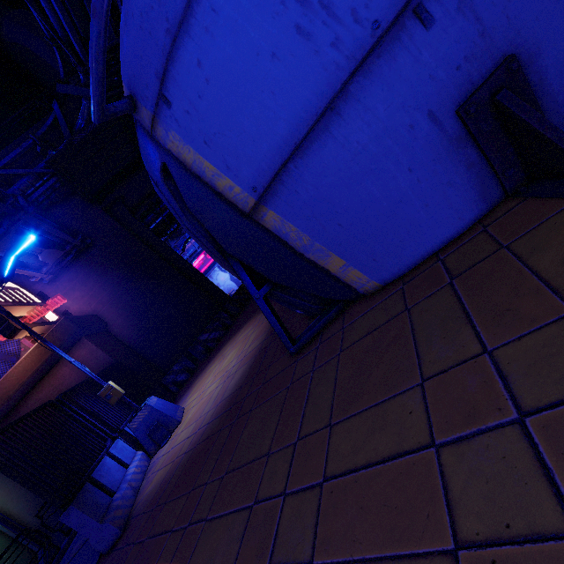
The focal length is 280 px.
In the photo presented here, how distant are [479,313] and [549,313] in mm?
402

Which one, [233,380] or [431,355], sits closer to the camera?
[431,355]

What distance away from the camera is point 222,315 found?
14484mm

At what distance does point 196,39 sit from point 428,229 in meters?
2.70

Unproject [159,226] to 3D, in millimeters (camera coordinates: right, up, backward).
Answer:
(-9161, 4170, -21016)

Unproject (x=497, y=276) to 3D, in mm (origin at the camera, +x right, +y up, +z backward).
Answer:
(1540, 41, -2016)

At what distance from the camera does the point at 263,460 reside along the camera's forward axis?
283 centimetres

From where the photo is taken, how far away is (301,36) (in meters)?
2.12

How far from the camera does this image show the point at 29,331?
7.15 meters

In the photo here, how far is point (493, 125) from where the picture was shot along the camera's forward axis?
85.9 inches

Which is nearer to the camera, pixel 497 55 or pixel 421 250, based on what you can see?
pixel 497 55

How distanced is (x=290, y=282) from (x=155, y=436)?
631cm

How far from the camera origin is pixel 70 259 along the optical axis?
14.8 metres

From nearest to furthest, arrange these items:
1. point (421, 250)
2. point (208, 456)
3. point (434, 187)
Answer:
point (434, 187)
point (421, 250)
point (208, 456)

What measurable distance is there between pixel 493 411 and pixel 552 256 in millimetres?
1087

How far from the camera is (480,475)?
126cm

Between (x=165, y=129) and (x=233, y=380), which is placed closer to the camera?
(x=165, y=129)

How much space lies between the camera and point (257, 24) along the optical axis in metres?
2.17

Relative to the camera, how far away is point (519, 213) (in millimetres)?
2299

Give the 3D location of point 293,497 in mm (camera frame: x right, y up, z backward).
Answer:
(83, -1622, -2123)

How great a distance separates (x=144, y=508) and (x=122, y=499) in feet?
3.40

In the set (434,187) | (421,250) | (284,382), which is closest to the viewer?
(434,187)

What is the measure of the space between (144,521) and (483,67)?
6.84 metres
